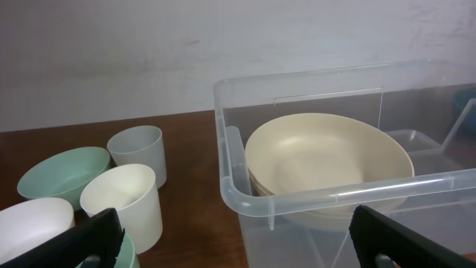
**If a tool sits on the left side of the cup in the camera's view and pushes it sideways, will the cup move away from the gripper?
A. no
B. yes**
A

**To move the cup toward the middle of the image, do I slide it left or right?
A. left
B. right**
B

